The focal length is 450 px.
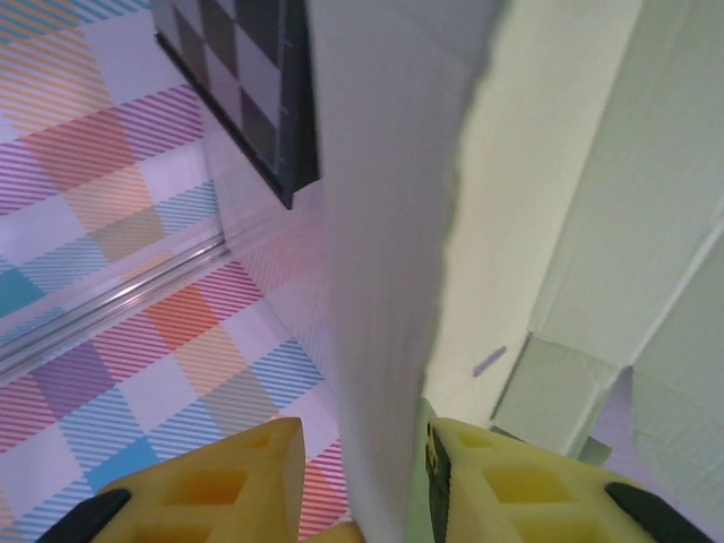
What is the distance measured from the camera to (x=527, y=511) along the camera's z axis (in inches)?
2.29

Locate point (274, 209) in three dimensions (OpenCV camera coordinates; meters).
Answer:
(-0.084, -0.065, 0.454)

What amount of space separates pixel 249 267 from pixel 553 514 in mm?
659

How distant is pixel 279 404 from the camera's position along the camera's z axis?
2.272 ft

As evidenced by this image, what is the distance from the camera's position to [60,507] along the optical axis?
23.06 inches

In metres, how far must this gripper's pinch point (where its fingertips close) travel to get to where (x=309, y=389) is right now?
0.64

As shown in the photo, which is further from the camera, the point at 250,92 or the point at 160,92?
the point at 160,92

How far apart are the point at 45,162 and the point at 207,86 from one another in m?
0.26

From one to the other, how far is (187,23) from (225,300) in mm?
529

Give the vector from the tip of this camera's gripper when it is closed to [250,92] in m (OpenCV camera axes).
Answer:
(-0.062, -0.138, 0.160)

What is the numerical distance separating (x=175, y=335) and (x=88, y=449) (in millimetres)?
195

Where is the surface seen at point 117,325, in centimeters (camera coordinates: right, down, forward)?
(-38.0, 8.3, 70.0)

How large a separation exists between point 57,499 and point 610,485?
0.74m

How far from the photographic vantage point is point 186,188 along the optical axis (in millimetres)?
610

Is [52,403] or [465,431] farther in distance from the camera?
[52,403]

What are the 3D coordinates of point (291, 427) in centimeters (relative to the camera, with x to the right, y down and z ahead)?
(-1.2, 2.9, 8.4)

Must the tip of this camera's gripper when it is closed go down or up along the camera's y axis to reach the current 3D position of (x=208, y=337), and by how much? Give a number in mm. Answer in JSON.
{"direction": "down", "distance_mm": 69}

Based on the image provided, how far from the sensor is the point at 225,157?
496mm

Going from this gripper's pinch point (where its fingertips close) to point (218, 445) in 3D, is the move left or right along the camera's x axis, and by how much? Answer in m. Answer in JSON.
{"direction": "left", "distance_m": 0.026}

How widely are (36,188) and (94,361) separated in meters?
0.31

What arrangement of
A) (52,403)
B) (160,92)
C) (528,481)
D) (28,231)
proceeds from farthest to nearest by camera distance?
(52,403), (28,231), (160,92), (528,481)

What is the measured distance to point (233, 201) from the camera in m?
0.56

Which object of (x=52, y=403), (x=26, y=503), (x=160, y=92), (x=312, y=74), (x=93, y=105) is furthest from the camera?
(x=52, y=403)

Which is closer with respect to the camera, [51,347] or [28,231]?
[28,231]

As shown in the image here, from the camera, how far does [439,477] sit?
0.08 m

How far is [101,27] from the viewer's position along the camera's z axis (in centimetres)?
37.7

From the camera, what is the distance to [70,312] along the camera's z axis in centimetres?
66.7
